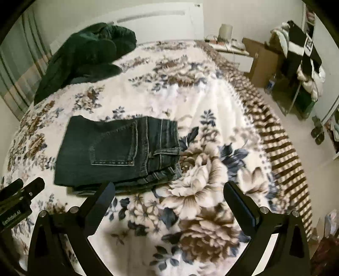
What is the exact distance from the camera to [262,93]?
4.754 ft

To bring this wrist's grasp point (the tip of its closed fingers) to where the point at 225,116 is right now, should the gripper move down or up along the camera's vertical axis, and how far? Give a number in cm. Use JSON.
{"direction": "up", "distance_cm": 14.0}

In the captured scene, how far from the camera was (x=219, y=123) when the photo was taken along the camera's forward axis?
0.421 metres

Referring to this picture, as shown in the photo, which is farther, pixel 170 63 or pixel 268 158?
pixel 170 63

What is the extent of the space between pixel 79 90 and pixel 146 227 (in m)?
0.920

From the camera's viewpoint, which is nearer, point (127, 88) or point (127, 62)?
point (127, 88)

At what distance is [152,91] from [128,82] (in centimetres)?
20.5

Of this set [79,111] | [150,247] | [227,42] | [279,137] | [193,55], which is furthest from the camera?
[227,42]

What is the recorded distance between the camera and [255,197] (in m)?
0.279

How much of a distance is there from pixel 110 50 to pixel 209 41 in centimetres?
123.5

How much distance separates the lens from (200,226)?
26.1 centimetres

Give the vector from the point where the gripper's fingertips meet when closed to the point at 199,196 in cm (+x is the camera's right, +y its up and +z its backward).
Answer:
(7.9, -9.4, -17.8)

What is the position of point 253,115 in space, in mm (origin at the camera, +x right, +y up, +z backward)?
(340, 119, -427)

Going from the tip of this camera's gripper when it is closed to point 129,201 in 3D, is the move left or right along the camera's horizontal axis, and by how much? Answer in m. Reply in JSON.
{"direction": "left", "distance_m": 0.103}

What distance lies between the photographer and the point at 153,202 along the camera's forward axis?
31.0 centimetres

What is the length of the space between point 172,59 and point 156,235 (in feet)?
3.295

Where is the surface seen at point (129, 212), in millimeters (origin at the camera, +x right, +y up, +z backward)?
(-102, -176, -298)

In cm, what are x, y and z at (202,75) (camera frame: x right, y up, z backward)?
(18.7, 38.5, -62.5)

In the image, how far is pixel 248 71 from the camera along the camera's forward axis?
124.2 cm

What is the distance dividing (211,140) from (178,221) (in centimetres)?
25.2

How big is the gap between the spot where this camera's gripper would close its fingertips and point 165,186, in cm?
21.2

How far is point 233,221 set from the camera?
0.834 feet

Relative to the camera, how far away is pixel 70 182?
0.234 meters

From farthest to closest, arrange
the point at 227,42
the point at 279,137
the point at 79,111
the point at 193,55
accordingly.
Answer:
the point at 227,42 > the point at 193,55 > the point at 79,111 > the point at 279,137

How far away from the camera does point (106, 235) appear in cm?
25.9

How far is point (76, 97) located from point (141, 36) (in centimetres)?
117.3

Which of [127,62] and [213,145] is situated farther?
[127,62]
